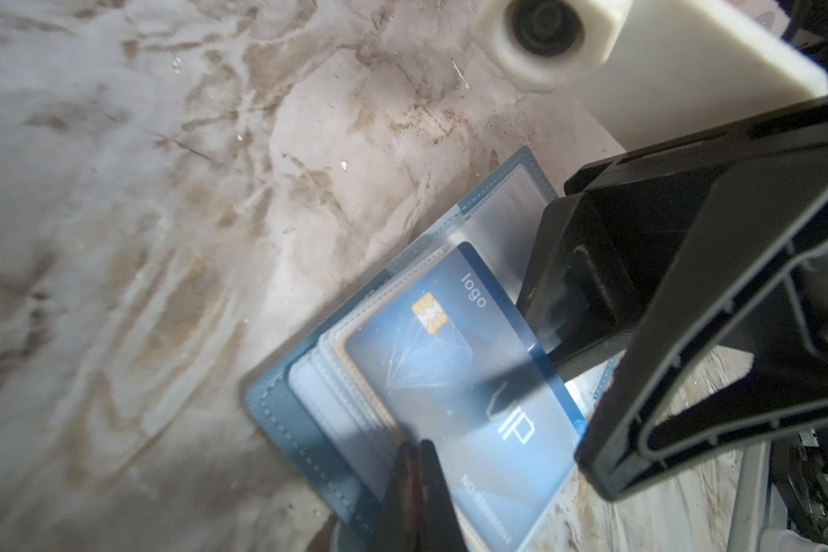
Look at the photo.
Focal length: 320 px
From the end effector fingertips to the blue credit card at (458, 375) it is 2.6 centimeters.
